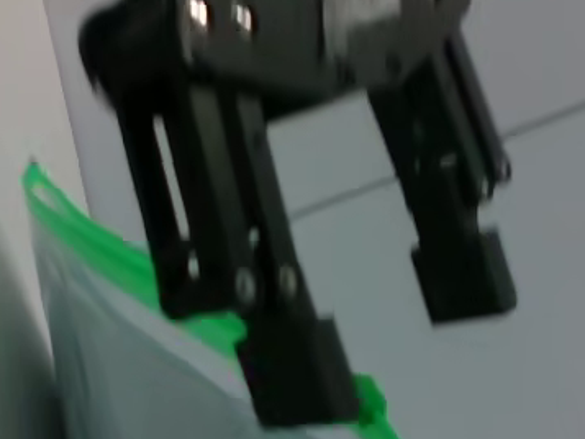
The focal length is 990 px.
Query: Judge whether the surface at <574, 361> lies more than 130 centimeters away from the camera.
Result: no
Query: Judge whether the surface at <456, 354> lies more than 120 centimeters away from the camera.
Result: no
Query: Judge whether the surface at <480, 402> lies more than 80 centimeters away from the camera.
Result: no
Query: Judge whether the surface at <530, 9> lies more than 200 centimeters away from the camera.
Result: no
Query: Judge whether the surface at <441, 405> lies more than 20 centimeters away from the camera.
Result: yes
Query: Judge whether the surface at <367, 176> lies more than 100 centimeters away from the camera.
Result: no
